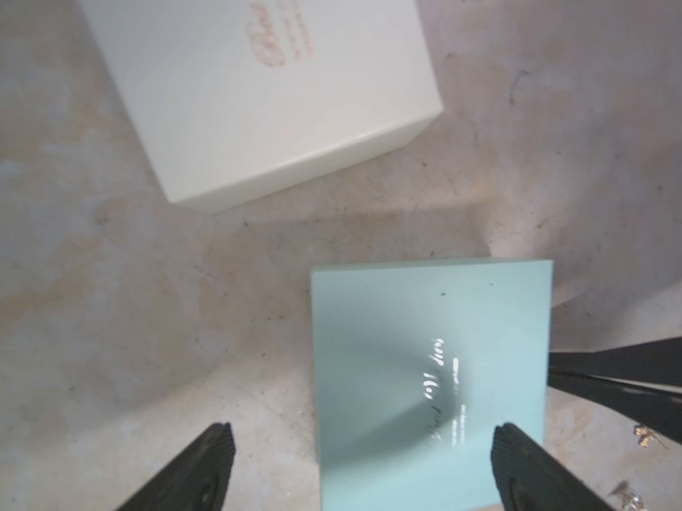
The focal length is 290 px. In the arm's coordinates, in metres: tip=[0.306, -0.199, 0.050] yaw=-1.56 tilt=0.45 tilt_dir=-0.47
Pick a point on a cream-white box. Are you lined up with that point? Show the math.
Cream-white box: pixel (269, 93)
Spot straight below the gripper: (353, 429)
Error right in the image ≈ -0.025 m
Error up in the image ≈ 0.100 m
Image right, in the arm's axes = (cos(yaw), sin(yaw)) = (cos(-1.56), sin(-1.56)) = (0.011, -1.000)
Image up, in the arm's axes = (-sin(yaw), cos(yaw)) = (1.000, 0.011)
Move = error right × image right + error up × image up = -0.025 × (0.011, -1.000) + 0.100 × (1.000, 0.011) = (0.100, 0.026) m
New position = tip + move = (0.306, -0.199) + (0.100, 0.026) = (0.406, -0.173) m
Length of the move = √(0.100² + 0.026²) = 0.103 m
Lined up (within 0.02 m)? 0.103 ≥ 0.02, so no
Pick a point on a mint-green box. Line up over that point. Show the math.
Mint-green box: pixel (431, 334)
Spot straight below the gripper: (353, 429)
Error right in the image ≈ 0.027 m
Error up in the image ≈ 0.030 m
Image right, in the arm's axes = (cos(yaw), sin(yaw)) = (cos(-1.56), sin(-1.56)) = (0.011, -1.000)
Image up, in the arm's axes = (-sin(yaw), cos(yaw)) = (1.000, 0.011)
Move = error right × image right + error up × image up = 0.027 × (0.011, -1.000) + 0.030 × (1.000, 0.011) = (0.030, -0.027) m
New position = tip + move = (0.306, -0.199) + (0.030, -0.027) = (0.336, -0.226) m
Length of the move = √(0.030² + (-0.027)²) = 0.040 m
Already lined up (within 0.02 m)? 0.040 ≥ 0.02, so no
